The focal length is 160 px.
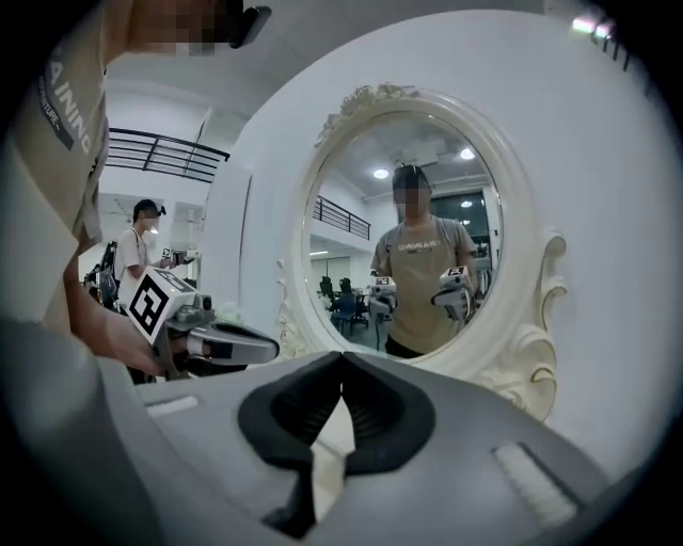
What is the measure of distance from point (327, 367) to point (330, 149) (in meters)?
0.53

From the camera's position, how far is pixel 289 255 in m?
0.46

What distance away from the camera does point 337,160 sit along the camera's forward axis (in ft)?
1.43

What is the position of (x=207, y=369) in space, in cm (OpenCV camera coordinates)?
(-16.8, 12.5, 15.0)

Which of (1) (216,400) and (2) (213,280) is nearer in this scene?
(1) (216,400)

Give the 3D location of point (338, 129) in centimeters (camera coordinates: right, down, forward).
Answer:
(-0.7, -40.9, 37.9)

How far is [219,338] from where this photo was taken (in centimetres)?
14.5

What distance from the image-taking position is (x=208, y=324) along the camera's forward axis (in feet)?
0.55

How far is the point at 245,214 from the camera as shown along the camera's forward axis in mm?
1019

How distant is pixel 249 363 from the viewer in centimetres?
15.6

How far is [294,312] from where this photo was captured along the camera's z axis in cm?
42.8

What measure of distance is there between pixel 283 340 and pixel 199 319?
12.98 inches

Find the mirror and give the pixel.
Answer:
(417, 235)

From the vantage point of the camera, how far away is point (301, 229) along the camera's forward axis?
469 millimetres

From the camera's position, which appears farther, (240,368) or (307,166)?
(307,166)

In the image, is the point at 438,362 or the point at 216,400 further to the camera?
the point at 438,362

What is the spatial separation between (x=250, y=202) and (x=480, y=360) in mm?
1326

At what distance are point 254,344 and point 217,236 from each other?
1.08 meters
